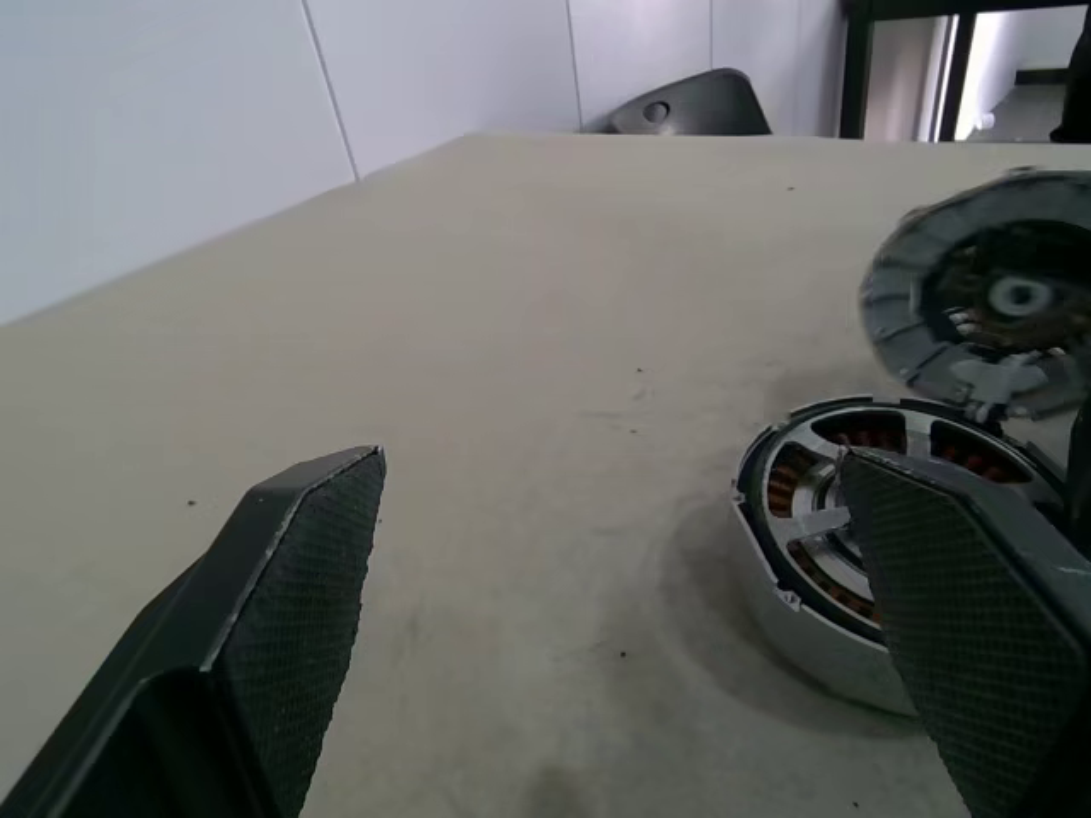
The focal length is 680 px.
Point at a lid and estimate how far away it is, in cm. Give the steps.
Location: (975, 293)
Endpoints: (975, 190), (975, 418)
Span in pixels = 418 - 190 = 228 px
True span ≈ 6.3 cm
Depth = focal length × true span / span in pixels = 680 × 6.3 / 228 = 18.8 cm
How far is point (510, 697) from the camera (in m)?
0.170
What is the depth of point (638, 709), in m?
0.162
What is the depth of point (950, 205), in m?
0.182
